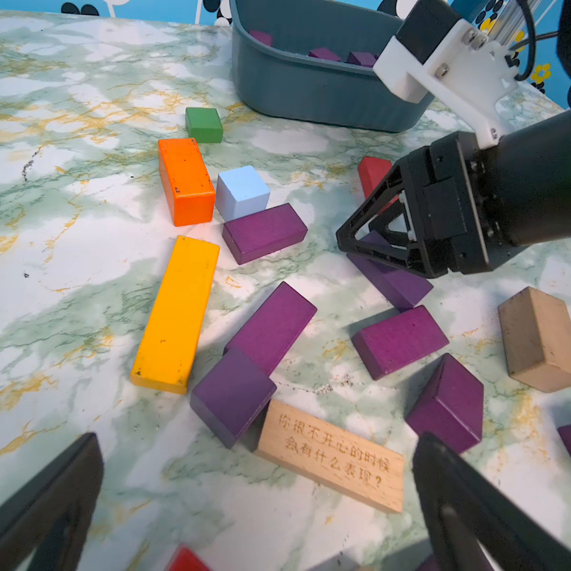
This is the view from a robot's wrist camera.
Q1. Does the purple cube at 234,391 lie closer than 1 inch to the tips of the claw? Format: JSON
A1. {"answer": false}

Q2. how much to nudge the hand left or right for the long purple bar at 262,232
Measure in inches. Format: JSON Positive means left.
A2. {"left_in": -0.3}

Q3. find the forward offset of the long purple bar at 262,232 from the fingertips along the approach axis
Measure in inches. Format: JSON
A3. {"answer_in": 6.3}

